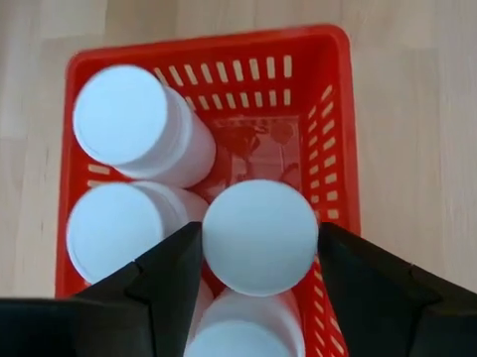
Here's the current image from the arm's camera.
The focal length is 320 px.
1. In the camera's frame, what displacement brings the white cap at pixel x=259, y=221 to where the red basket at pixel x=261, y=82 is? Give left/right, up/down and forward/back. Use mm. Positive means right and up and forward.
7, 57, 48
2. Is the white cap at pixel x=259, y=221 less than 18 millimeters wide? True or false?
False
